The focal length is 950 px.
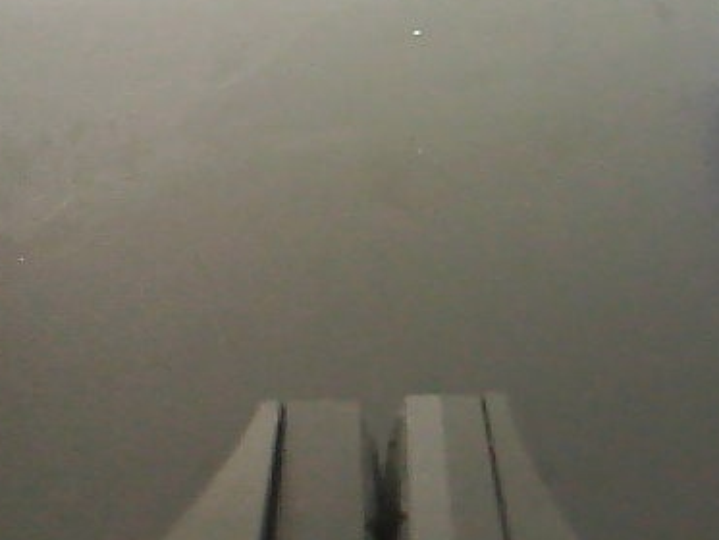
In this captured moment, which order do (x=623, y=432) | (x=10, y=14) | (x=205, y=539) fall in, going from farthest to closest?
(x=10, y=14), (x=623, y=432), (x=205, y=539)

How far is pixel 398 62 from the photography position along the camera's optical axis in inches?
18.59

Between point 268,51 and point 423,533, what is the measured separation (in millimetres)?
443

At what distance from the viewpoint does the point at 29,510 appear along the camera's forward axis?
283 millimetres

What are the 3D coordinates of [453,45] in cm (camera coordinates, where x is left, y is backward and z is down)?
(-4.8, -47.9, -11.5)

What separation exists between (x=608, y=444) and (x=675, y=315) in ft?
0.192

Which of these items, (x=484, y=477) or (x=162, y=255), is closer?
(x=484, y=477)

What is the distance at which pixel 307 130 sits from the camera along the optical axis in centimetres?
43.2

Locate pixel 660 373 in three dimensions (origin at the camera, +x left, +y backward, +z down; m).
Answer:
(-0.091, -0.287, 0.031)

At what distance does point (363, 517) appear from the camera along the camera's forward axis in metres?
0.092

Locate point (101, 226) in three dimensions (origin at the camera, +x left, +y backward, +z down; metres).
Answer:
(0.107, -0.395, -0.018)

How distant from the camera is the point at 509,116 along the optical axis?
16.35 inches

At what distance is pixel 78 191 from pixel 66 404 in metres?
0.133

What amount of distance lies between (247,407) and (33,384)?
0.253 feet

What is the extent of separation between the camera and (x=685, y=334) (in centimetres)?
29.8

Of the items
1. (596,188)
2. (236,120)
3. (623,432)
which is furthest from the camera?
(236,120)

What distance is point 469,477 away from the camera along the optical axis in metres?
0.095

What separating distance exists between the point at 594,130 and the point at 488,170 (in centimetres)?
5.1

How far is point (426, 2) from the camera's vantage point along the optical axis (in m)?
0.526

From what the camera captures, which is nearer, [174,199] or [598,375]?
[598,375]

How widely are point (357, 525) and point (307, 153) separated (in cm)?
33.5

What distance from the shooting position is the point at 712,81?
412mm

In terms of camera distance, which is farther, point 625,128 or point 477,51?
point 477,51
